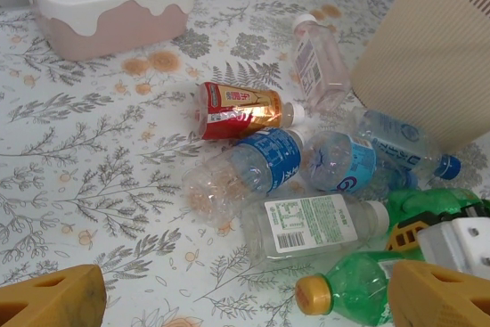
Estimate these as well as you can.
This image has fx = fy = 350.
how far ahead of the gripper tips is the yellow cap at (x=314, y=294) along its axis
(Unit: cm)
Around 14.2 centimetres forward.
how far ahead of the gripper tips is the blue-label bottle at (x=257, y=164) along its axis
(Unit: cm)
Around 24.6 centimetres forward.
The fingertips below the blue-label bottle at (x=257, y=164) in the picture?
Yes.
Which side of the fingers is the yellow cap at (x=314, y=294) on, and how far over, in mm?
Probably 58 millimetres to the right.
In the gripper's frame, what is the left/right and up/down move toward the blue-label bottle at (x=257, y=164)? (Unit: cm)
Go 1.4 centimetres to the right and 9.4 centimetres down.
